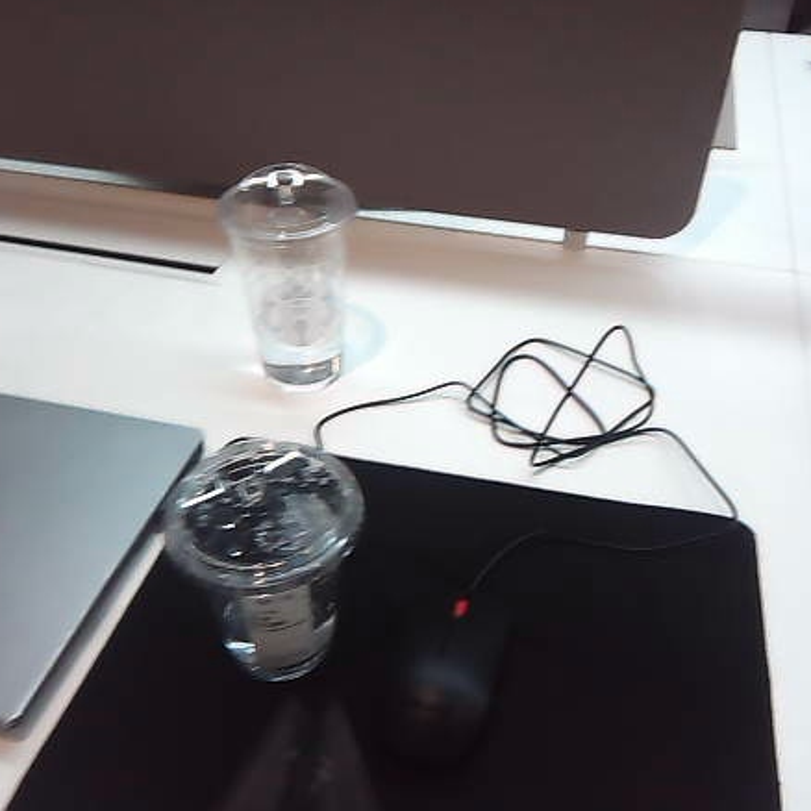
So how long's the mouse at [449, 673]?
[1] 0.20 meters [2] 0.10 meters
Answer: [2] 0.10 meters
I'd like to know the width of the mouse at [449, 673].
[1] 0.05 meters [2] 0.08 meters [3] 0.03 meters [4] 0.14 meters
Answer: [1] 0.05 meters
How far is the mouse at [449, 673] from me, looking through this camera?
[1] 0.67 meters [2] 1.04 meters [3] 1.63 meters [4] 0.43 meters
Answer: [4] 0.43 meters
